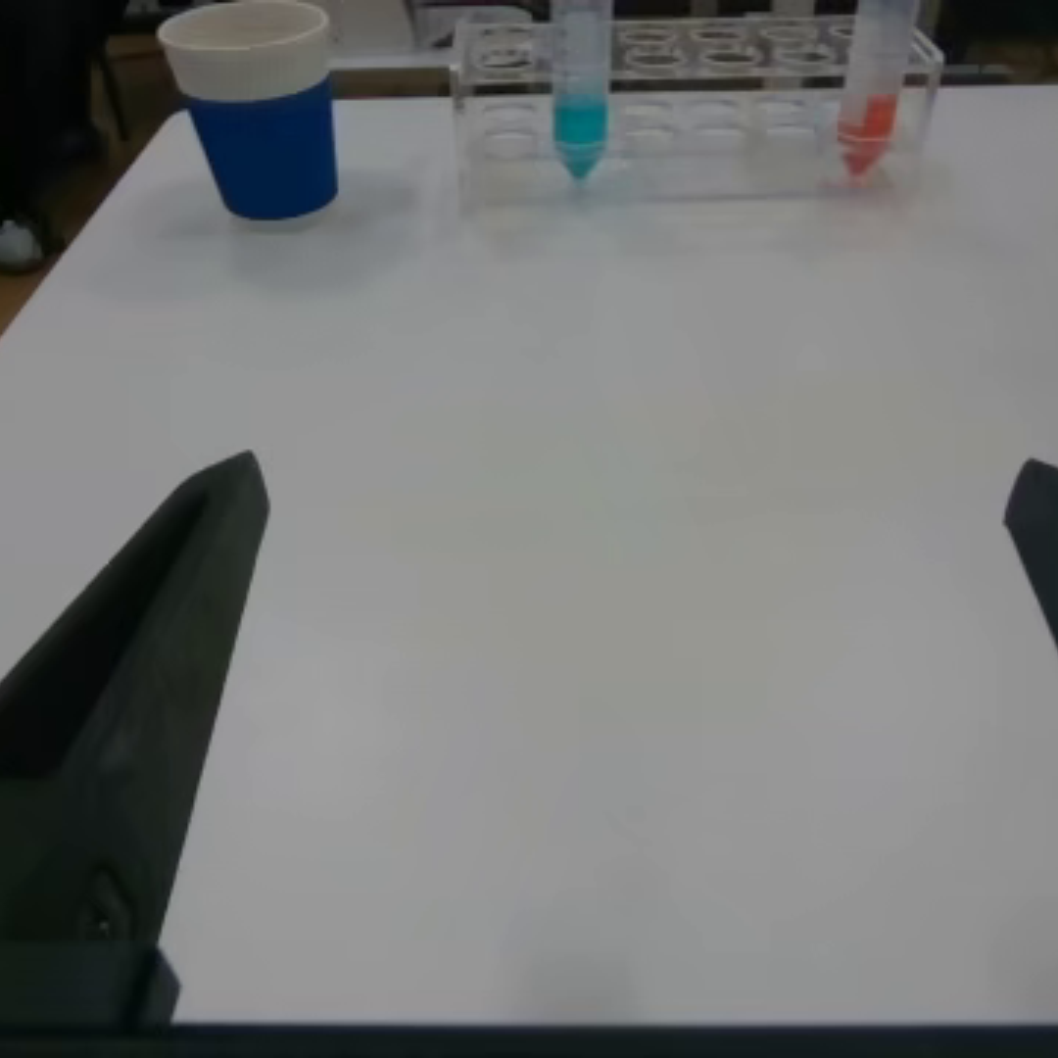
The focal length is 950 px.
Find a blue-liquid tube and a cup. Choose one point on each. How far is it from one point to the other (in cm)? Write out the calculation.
Blue-liquid tube: at (583, 83), depth ≈ 45.8 cm
Cup: at (230, 83), depth ≈ 42.1 cm
Offset across the image ≈ 15.9 cm
Depth offset = 45.8 − 42.1 = 3.7 cm
Distance = √(offset across the image² + depth offset²) = √(15.9² + 3.7²) = 16.3 cm
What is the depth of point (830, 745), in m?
0.26
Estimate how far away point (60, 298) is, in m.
0.43
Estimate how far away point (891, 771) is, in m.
0.25
